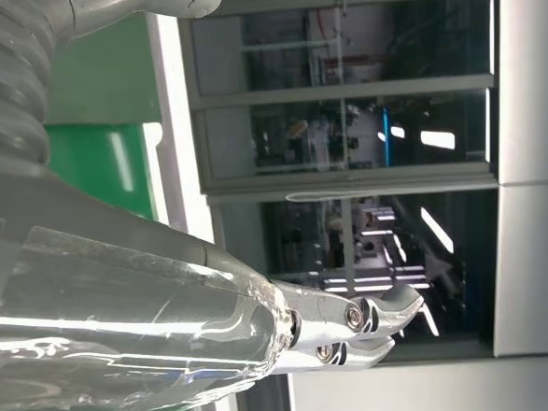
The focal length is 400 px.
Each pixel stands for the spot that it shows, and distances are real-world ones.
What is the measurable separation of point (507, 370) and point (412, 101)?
7.095ft

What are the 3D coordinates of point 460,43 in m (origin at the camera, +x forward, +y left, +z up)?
(2.624, -1.270, 1.106)

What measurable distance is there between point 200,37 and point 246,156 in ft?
2.852

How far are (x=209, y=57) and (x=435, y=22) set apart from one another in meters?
1.575

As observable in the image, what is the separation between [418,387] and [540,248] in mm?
1413

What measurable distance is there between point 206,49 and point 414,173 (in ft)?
5.573

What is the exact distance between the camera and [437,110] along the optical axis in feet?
8.944

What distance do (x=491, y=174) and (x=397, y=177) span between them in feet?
2.144

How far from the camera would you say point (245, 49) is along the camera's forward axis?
2933 millimetres

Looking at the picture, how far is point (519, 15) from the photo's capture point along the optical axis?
7.920 feet

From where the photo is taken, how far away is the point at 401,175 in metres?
2.776

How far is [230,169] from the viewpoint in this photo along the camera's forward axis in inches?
120.70

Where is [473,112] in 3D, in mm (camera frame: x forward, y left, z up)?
(2669, -1389, 649)

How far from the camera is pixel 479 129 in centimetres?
268.1

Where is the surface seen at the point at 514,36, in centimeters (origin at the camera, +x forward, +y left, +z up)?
(244.0, -155.0, 109.1)

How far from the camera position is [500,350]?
2851 mm

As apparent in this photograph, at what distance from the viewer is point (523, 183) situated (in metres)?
2.600

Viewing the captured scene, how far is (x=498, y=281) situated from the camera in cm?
275.7
